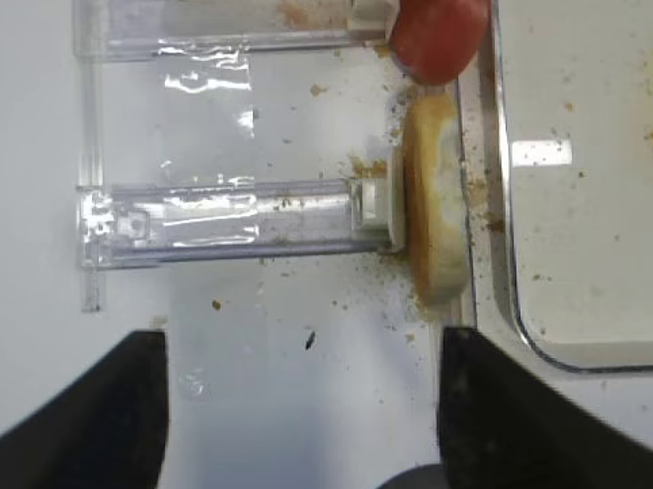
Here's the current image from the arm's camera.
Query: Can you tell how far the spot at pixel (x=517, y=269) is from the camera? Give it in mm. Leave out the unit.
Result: 312
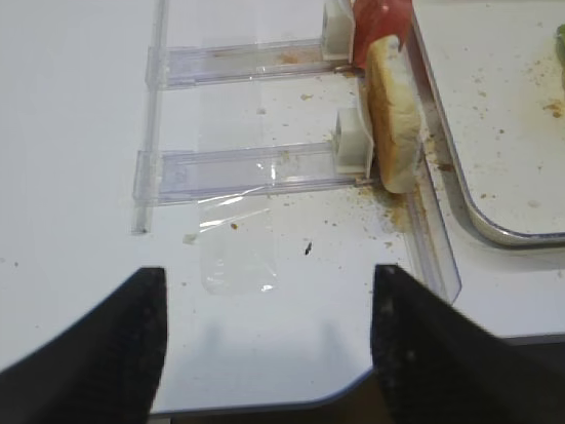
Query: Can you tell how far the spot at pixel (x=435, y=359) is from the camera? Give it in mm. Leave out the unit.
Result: 83
